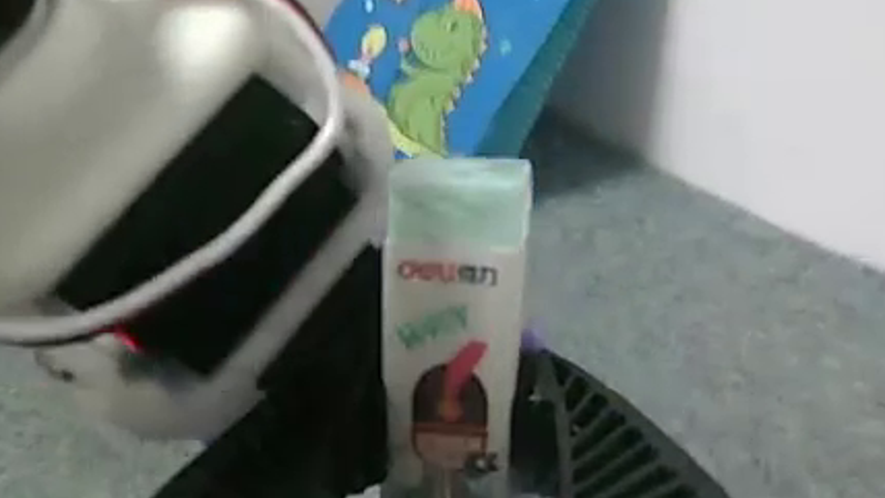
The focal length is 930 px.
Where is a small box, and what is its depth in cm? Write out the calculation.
Location: (449, 420)
Opposite edges: (389, 401), (511, 405)
Size in pixels = √((511 − 389)² + (405 − 401)²) = 122 px
True size ≈ 1.5 cm
Depth = focal length × true size ÷ size in pixels = 930 × 1.5 ÷ 122 = 11.4 cm
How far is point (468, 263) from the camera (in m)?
0.113
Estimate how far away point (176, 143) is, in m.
0.125
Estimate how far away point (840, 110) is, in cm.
50.9
